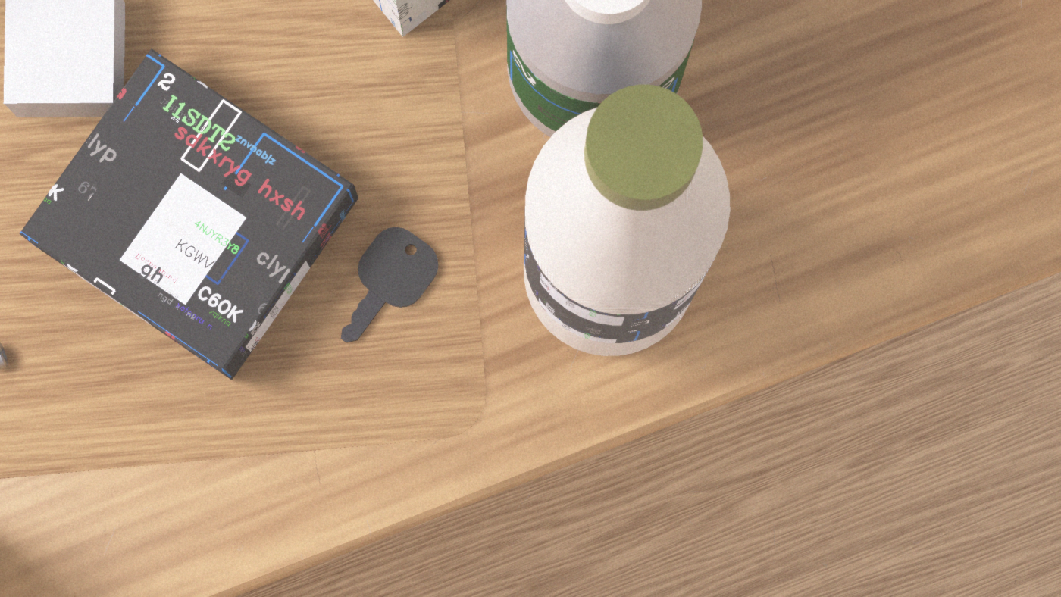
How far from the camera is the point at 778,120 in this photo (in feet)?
2.853

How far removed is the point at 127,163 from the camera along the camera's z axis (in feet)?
2.744

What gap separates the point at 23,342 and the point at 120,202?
0.065 meters

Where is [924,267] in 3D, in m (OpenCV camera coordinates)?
(0.137, -0.011, 0.863)

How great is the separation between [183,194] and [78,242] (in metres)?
0.038

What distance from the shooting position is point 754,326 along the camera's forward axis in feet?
2.822

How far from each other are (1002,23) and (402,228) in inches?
8.81

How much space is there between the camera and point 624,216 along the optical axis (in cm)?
66.1

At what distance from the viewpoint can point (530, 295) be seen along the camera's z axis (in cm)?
84.6

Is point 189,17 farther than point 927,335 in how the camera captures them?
No

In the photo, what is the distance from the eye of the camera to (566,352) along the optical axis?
0.858m

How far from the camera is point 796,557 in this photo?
1.706 meters

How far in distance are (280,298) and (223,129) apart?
2.39 inches

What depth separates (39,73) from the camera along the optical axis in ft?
2.774

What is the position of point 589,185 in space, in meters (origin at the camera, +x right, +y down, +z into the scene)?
(0.016, -0.030, 0.658)

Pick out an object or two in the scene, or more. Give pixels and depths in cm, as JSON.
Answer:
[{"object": "key", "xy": [391, 276], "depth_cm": 85.8}, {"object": "block", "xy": [63, 57], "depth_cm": 84.6}]

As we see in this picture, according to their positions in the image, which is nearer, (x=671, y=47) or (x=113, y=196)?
(x=671, y=47)

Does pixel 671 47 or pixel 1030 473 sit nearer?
pixel 671 47
